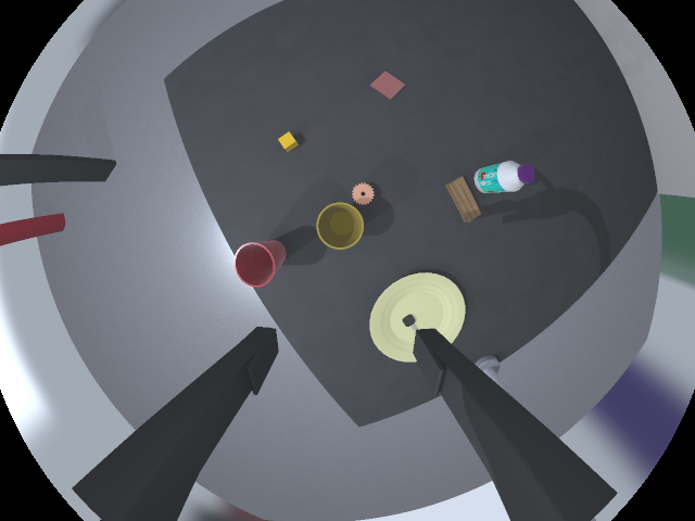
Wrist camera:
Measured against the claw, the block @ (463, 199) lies right.
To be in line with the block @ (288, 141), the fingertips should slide 10.5 centimeters to the left.
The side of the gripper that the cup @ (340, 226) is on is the left.
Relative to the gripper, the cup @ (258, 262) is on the left.
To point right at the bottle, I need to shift 25.8 centimeters to the right and 13.9 centimeters up.
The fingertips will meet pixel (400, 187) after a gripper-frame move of 9.9 centimeters to the right, 12.1 centimeters up and 32.8 centimeters forward.
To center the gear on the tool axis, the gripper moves 3.6 centimeters to the right and 10.4 centimeters up.
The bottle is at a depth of 30.3 centimeters.
